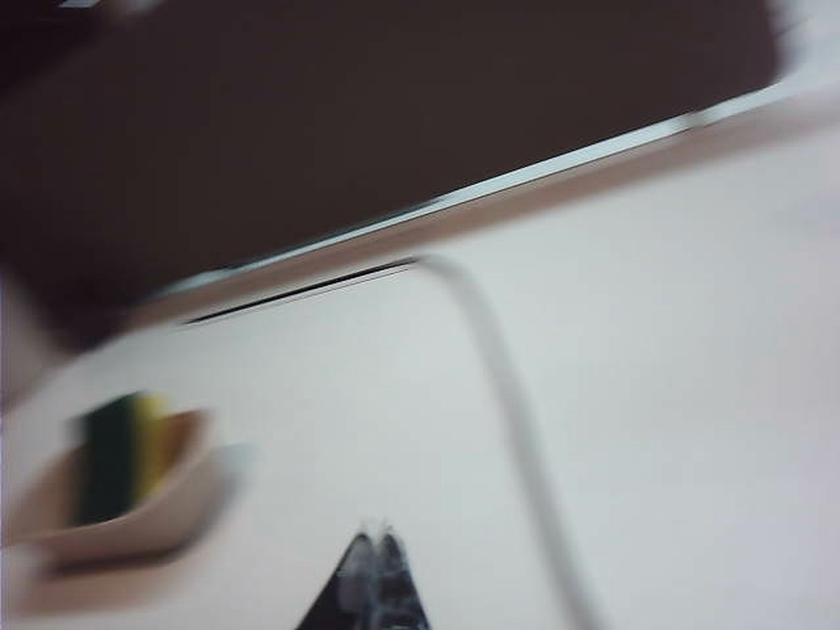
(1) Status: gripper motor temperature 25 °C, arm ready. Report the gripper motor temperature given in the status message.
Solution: The gripper motor temperature is 25 °C.
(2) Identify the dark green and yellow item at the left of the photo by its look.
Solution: It looks like a kitchen sponge with a dark green side and a yellow side.
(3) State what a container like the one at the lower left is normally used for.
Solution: It is normally used for holding things.
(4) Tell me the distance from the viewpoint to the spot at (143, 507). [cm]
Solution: 37.5 cm
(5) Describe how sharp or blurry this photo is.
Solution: The photo is very blurry, with most edges smeared.
